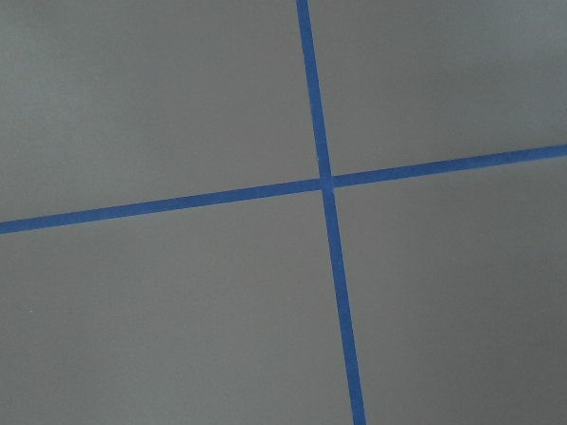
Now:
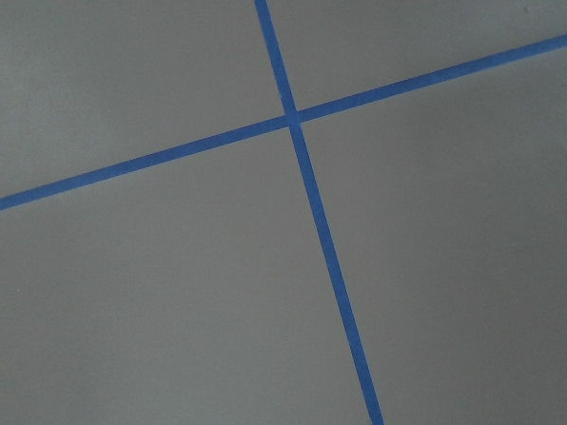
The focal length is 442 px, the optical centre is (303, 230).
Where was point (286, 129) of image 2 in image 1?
[319, 192]
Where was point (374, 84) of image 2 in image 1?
[411, 160]
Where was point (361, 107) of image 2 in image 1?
[396, 182]
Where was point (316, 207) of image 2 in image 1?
[338, 273]
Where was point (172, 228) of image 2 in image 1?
[192, 273]
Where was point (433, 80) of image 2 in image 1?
[469, 165]
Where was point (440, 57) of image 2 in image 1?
[479, 144]
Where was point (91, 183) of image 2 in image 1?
[120, 218]
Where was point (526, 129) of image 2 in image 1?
[555, 226]
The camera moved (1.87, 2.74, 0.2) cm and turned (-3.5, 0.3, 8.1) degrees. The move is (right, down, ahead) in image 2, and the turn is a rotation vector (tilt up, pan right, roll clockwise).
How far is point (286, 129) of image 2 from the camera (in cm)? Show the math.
In image 1: (319, 192)
Lens distortion: small
Without the rotation = (319, 192) rotated by (3.5, -0.3, -8.1) degrees = (309, 163)
Parallax in y = 163 − 129 = 34 px
Pixels from centre = 163 − 230 = -67 px
Depth = (focal length × move down − pixels from centre × move ahead) / parallax = (442 × 2.74 − (-67) × 0.2) / 34 = (1211.08 − (-13.4)) / 34 = 1224.48 / 34 = 36.0 cm
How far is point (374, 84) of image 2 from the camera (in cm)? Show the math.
In image 1: (411, 160)
Lens distortion: small
Without the rotation = (411, 160) rotated by (3.5, -0.3, -8.1) degrees = (397, 118)
Parallax in y = 118 − 84 = 34 px
Pixels from centre = 118 − 230 = -112 px
Depth = (focal length × move down − pixels from centre × move ahead) / parallax = (442 × 2.74 − (-112) × 0.2) / 34 = (1211.08 − (-22.4)) / 34 = 1233.48 / 34 = 36.3 cm
